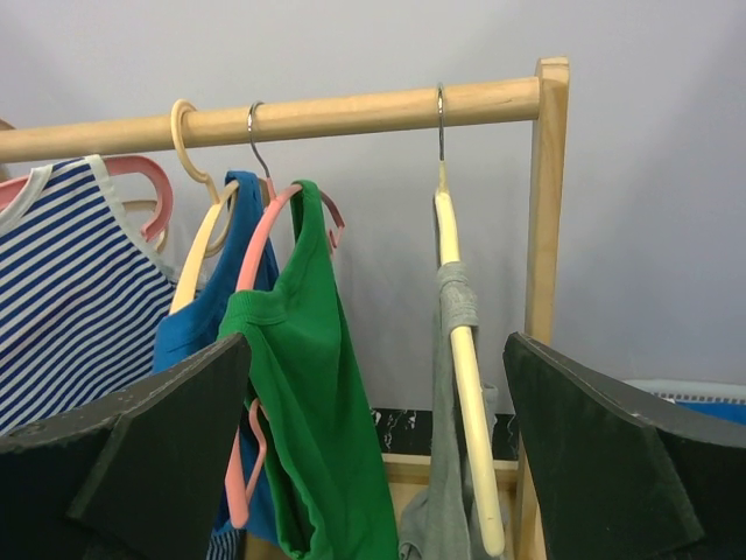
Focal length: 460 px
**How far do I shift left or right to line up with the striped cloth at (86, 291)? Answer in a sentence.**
The left-right offset of the striped cloth at (86, 291) with respect to the end effector is 24.3 centimeters to the left.

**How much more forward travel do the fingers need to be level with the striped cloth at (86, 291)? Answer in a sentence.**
The along-axis distance from the fingertips to the striped cloth at (86, 291) works out to 16.2 centimeters.

